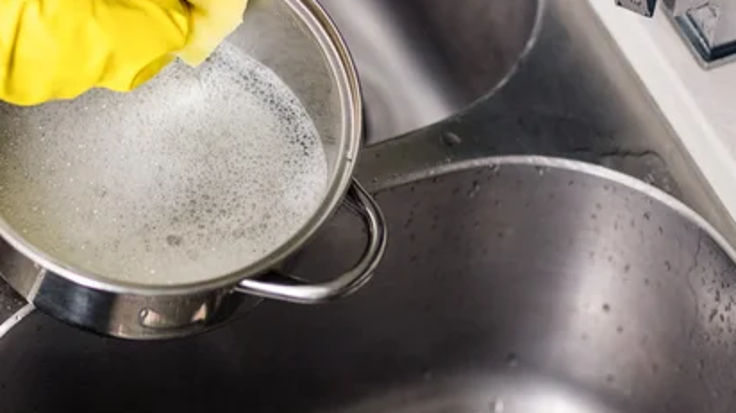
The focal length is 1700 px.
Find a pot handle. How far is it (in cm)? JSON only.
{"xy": [340, 283], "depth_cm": 92.5}
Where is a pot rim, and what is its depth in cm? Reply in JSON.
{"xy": [345, 136], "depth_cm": 99.1}
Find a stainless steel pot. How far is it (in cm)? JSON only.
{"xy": [229, 295], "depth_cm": 94.5}
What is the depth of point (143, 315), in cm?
93.7
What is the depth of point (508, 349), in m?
1.204
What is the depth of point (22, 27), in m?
0.915
